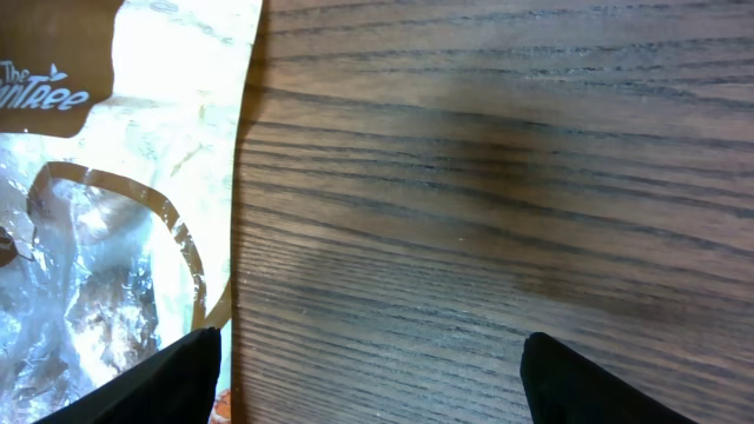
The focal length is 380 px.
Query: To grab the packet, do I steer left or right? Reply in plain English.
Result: Pretty sure it's left.
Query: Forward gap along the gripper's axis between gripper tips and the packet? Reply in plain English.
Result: About 76 mm, forward only.
